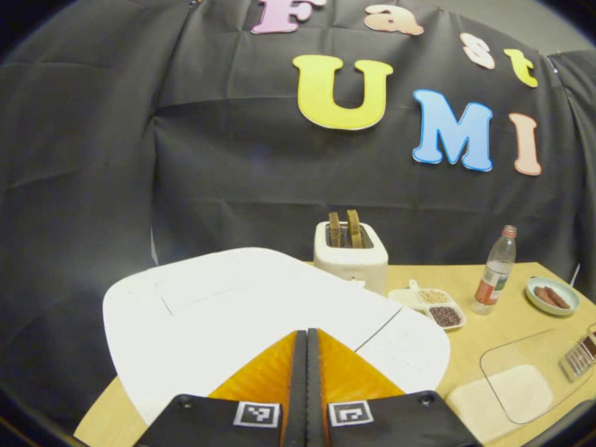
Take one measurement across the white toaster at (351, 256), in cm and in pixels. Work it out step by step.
Actual span ≈ 13.1 cm
Edges: (314, 253), (387, 260)
Span in pixels = √((387 - 314)² + (260 - 253)²) = 73 px
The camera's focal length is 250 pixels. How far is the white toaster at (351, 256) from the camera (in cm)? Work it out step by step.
Depth = focal length · actual span / span in pixels = 250 · 13.1 / 73 = 44.9 cm
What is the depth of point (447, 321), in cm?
42.0
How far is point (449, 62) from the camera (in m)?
0.61
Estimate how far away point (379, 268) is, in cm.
41.1
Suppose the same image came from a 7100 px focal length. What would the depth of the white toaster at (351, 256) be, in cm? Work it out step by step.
Depth = focal length · actual span / span in pixels = 7100 · 13.1 / 73 = 1274.1 cm
